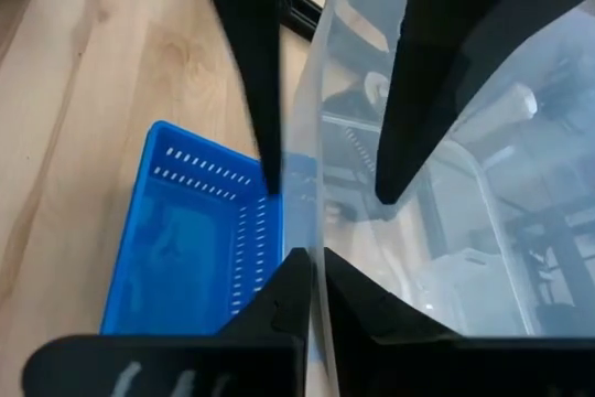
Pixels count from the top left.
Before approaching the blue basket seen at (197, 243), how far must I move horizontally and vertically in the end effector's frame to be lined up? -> Left 76 millimetres / down 83 millimetres
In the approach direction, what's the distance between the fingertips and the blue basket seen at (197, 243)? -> 171 millimetres
